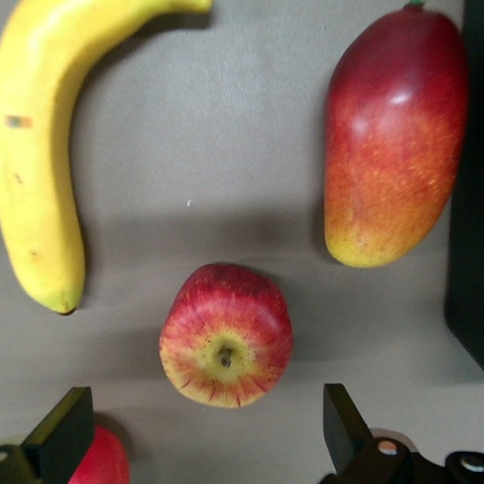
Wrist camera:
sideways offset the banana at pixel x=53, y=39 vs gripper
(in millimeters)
Estimate: 72 millimeters to the left.
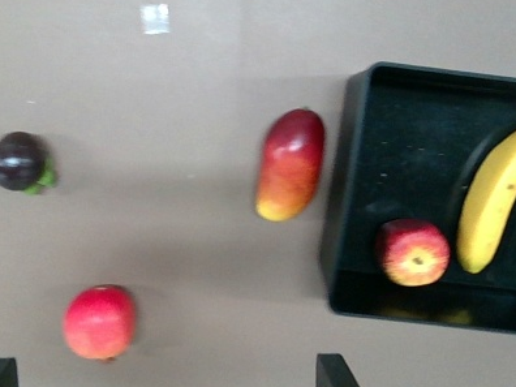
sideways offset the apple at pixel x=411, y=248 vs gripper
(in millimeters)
Estimate: 222 millimeters to the right.
